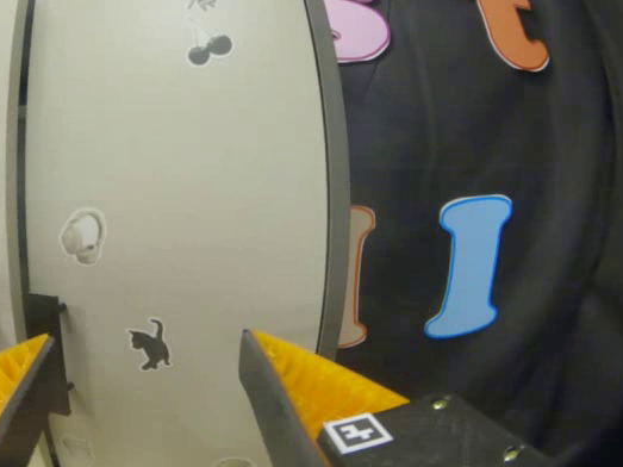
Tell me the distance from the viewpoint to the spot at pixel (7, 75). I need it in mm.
around 209 mm

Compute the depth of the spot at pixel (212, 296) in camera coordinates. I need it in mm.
around 279 mm

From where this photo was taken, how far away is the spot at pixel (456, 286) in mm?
around 701 mm

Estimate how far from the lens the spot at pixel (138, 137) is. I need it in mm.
around 256 mm

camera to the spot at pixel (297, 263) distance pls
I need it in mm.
around 277 mm

